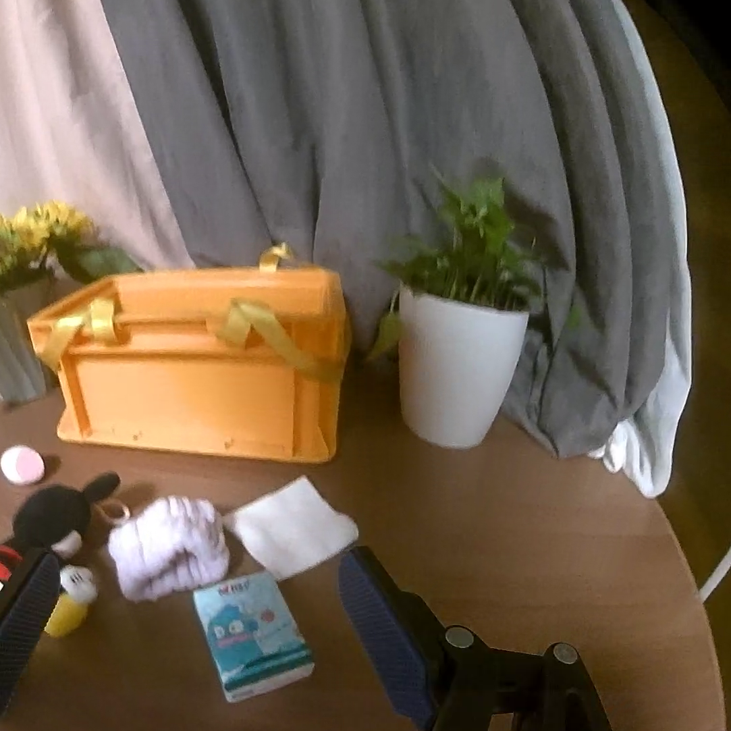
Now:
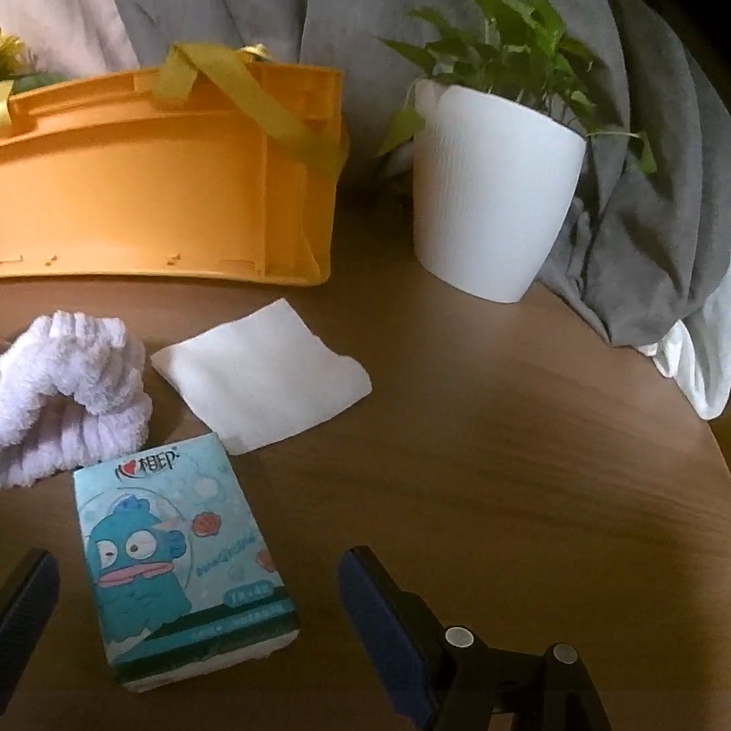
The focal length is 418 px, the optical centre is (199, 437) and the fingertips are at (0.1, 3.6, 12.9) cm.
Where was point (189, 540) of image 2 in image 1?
[260, 624]
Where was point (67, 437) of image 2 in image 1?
[180, 572]
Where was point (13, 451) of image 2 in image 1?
[151, 580]
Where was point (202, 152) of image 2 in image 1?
[250, 374]
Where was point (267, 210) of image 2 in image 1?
[294, 414]
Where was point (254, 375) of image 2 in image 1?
[287, 530]
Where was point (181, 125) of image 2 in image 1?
[237, 356]
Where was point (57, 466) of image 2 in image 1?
[174, 588]
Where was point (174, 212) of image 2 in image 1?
[229, 412]
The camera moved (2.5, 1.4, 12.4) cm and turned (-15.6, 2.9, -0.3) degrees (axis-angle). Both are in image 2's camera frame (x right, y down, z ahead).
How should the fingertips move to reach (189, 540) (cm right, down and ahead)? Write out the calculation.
In image 1: (260, 624)
Lens distortion: too large to triangulate
Estimated depth ≈ 11.0 cm
Right of the camera = (x − centre x) × depth ÷ focal length = (189 − 199) × 11.0 ÷ 418 = -0.3 cm
Down from the camera = (y − centre y) × depth ÷ focal length = (540 − 437) × 11.0 ÷ 418 = 2.7 cm
Offset = (right, down, depth) − fingertips = (-0.3, 2.7, 11.0) − (0.1, 3.6, 12.9) = (-0.4, -0.9, -1.9) cm
If I closed now, would that point be between the fingertips? maybe
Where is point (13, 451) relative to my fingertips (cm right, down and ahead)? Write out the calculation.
In image 1: (151, 580)
Lens distortion: too large to triangulate
Estimated depth ≈ 14.8 cm
Right of the camera ≈ -7.1 cm
Down from the camera ≈ 0.6 cm
Offset = (right, down, depth) − fingertips = (-7.1, 0.6, 14.8) − (0.1, 3.6, 12.9) = (-7.2, -3.0, 1.9) cm
If I closed now, would that point be between the fingertips? no
